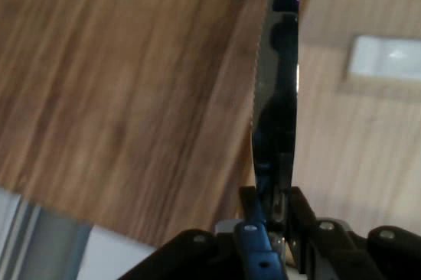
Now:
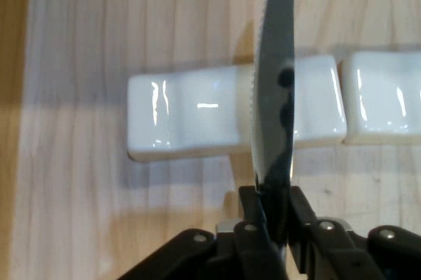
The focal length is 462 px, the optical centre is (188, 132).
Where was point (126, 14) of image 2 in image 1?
[360, 5]
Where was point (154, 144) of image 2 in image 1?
[361, 71]
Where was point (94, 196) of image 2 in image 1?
[319, 94]
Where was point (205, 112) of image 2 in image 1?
[393, 61]
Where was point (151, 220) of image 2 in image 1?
[346, 111]
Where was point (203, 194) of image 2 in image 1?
[378, 105]
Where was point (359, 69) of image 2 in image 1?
out of view
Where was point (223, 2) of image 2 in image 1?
[417, 8]
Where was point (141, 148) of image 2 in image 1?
[354, 72]
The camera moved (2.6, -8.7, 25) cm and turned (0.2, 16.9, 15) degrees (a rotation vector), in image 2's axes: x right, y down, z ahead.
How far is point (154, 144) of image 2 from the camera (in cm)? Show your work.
Same point in image 1: (361, 71)
Lens distortion: small
With the camera's turn undone = (361, 71) rotated by (-0.2, -16.9, -15) degrees = (199, 53)
Shift in y = 53 - 144 = -91 px
Pixels from centre = 53 - 132 = -79 px
Depth = (focal length × move down - pixels from centre × move ahead) / shift = (462 × (-8.7) - (-79) × 25) / (-91) = (-4019.4 - (-1975)) / (-91) = -2044.4 / (-91) = 22.5 cm
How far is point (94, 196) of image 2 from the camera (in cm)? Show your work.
Same point in image 1: (319, 94)
Lens distortion: small
With the camera's turn undone = (319, 94) rotated by (-0.2, -16.9, -15) degrees = (167, 83)
Shift in y = 83 - 196 = -113 px
Pixels from centre = 83 - 132 = -49 px
Depth = (focal length × move down - pixels from centre × move ahead) / shift = (462 × (-8.7) - (-49) × 25) / (-113) = (-4019.4 - (-1225)) / (-113) = -2794.4 / (-113) = 24.7 cm
